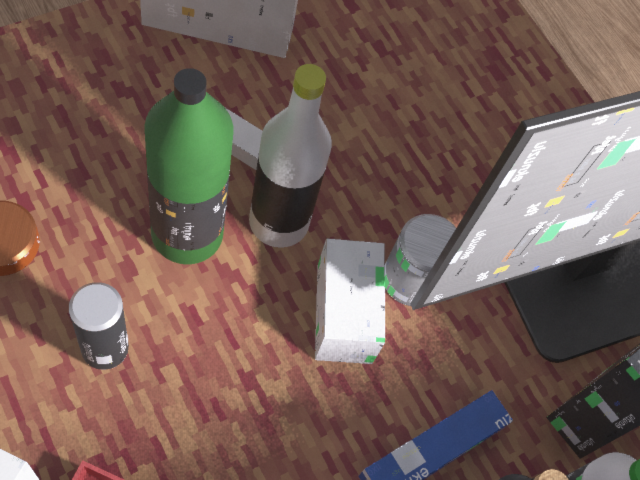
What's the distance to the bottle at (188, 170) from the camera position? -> 88.5 cm
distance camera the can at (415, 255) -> 100.9 cm
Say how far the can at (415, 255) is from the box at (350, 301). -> 8.9 cm
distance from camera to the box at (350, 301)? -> 100.9 cm
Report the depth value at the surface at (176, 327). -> 104.8 cm
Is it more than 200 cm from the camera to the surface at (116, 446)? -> no
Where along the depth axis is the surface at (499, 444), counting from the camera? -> 104.1 cm
